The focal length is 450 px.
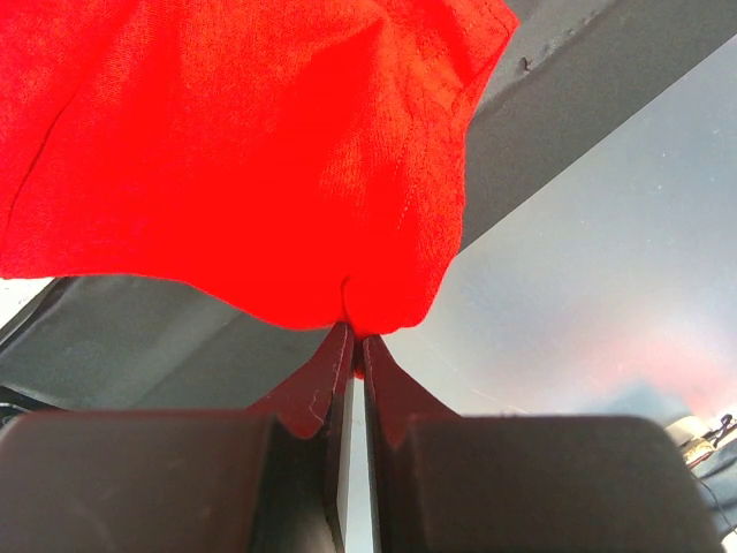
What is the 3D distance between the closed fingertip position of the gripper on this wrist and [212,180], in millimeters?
78

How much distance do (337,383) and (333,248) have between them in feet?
0.271

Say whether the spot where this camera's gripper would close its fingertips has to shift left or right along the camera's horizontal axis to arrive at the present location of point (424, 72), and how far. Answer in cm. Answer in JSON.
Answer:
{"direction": "right", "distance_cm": 2.4}

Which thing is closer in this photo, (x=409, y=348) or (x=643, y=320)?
(x=409, y=348)

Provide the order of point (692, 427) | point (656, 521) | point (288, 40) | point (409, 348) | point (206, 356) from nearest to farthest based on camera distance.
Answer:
point (656, 521)
point (288, 40)
point (206, 356)
point (409, 348)
point (692, 427)

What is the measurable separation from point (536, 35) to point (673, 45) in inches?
2.86

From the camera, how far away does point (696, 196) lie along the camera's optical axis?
260mm

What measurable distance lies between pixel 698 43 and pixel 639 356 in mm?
221

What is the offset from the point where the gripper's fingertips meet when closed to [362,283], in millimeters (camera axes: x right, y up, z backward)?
(2, 17, -10)

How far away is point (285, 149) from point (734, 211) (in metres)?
0.283

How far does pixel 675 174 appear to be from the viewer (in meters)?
0.246

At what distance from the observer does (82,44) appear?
135 mm

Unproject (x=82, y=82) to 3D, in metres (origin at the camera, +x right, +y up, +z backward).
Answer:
(-0.087, 0.062, -0.139)

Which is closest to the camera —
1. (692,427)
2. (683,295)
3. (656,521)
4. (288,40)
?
(656,521)

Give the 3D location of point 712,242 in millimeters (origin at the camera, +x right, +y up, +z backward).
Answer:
(227, 25, -287)

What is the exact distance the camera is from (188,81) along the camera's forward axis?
0.150 metres

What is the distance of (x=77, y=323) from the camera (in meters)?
0.200

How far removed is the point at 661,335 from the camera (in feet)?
1.087

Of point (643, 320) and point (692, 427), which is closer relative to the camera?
point (643, 320)

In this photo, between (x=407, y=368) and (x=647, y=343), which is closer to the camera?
(x=407, y=368)

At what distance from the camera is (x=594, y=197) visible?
9.44 inches

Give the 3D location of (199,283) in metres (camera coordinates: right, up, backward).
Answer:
(-0.065, -0.001, -0.184)

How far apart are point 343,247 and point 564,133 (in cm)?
12.6

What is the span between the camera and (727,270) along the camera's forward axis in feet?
1.012

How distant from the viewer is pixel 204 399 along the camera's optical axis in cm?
24.3

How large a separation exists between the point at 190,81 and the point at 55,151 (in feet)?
0.163

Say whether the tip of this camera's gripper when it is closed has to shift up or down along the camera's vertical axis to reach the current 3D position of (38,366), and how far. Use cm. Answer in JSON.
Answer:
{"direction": "down", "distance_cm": 2.2}
